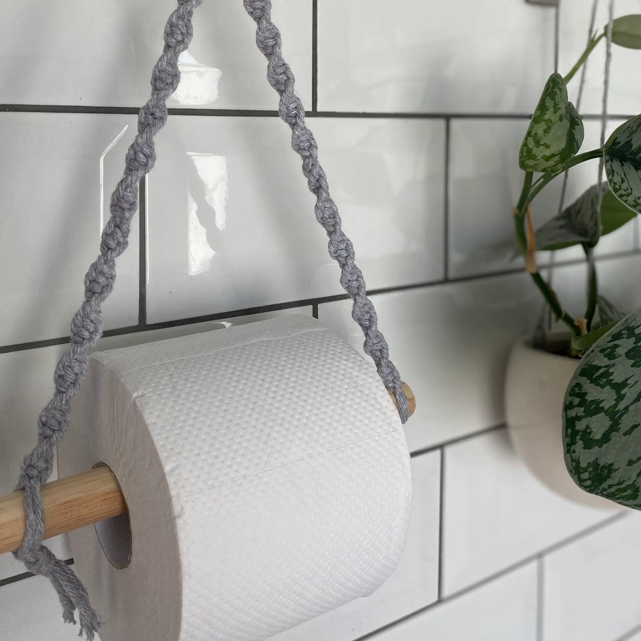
What is the distance between the wooden dowel near x=59, y=508 and the white hanging cord near x=583, y=66, measured point to point?
Answer:
about 37.4 cm
From where this photo was taken, how far away is the wooden dowel near x=59, y=508?
Answer:
about 34.1 cm
Compute the depth of the white hanging cord near x=583, y=66 in camera coordinates.
Answer:
about 55.7 cm
